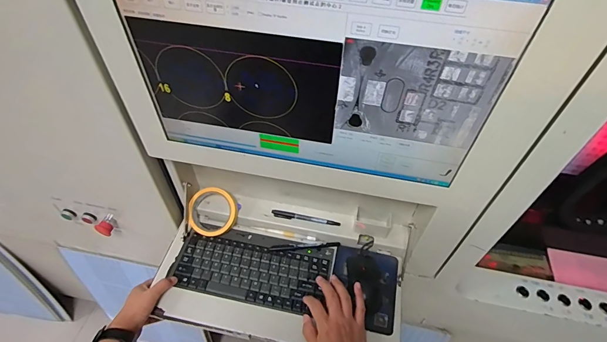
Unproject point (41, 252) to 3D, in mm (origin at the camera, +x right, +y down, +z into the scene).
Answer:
(-936, 291, 1243)

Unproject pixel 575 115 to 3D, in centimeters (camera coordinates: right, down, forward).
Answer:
(27.8, -5.7, 35.6)

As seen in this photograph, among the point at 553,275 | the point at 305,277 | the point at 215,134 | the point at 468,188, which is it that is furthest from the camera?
the point at 553,275

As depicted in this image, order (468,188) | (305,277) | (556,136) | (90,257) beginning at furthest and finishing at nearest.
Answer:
(90,257) > (305,277) > (468,188) > (556,136)

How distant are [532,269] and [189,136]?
0.901 meters

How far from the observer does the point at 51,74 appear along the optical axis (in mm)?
1010

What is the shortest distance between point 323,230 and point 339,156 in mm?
255

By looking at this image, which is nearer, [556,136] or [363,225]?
[556,136]

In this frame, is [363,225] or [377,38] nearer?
[377,38]

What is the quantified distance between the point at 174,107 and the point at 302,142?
7.39 inches

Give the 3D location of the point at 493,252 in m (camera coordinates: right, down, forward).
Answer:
(0.489, 0.211, 0.893)

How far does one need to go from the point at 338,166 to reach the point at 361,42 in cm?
19.1

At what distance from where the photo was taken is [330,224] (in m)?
0.691

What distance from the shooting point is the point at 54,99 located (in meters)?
1.075

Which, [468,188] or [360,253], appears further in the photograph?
[360,253]

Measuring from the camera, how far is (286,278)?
0.648 metres

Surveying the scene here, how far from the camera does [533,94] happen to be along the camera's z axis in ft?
1.141

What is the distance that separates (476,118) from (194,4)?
1.054 feet

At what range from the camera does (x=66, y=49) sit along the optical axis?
0.975 meters

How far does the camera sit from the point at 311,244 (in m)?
0.686

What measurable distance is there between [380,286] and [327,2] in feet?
1.619

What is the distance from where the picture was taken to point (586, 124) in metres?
0.360

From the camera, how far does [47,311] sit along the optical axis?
4.459 feet
